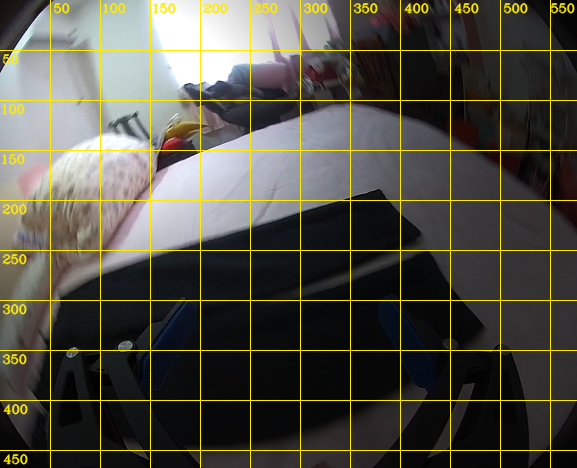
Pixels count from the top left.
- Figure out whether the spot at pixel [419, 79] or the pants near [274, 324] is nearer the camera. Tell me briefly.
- The closer one is the pants near [274, 324].
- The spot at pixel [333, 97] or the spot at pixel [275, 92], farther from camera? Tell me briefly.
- The spot at pixel [333, 97] sits farther back.
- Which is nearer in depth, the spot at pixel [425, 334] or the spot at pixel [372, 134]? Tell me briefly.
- The spot at pixel [425, 334] is closest.
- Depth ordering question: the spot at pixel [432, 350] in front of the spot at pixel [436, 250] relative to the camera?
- Yes
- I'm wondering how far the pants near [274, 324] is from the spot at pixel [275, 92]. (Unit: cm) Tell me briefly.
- The distance is about 154.9 cm.
